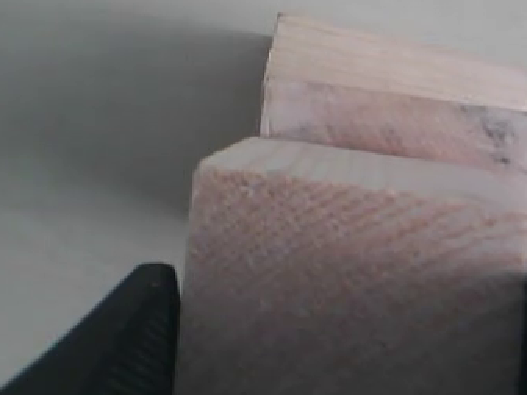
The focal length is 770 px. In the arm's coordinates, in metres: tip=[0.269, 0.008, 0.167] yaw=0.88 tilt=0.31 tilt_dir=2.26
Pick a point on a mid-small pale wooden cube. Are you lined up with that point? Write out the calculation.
Mid-small pale wooden cube: at (349, 358)
Where the gripper would land: (340, 316)
Offset right in the picture: about -0.001 m
Offset up in the picture: about -0.001 m
Picture right, in the arm's axes = (cos(yaw), sin(yaw)) = (cos(0.88), sin(0.88)) = (0.637, 0.771)
Picture up, in the arm's axes = (-sin(yaw), cos(yaw)) = (-0.771, 0.637)
Move = offset right * picture right + offset up * picture up = -0.001 * (0.637, 0.771) + (-0.001) * (-0.771, 0.637) = (0.000, -0.001) m
Goal = tip + move = (0.269, 0.008) + (0.000, -0.001) = (0.269, 0.007) m
Length of the move = sqrt(0.000^2 + (-0.001)^2) = 0.001 m
Lined up (within 0.02 m)? 0.001 < 0.02, so yes
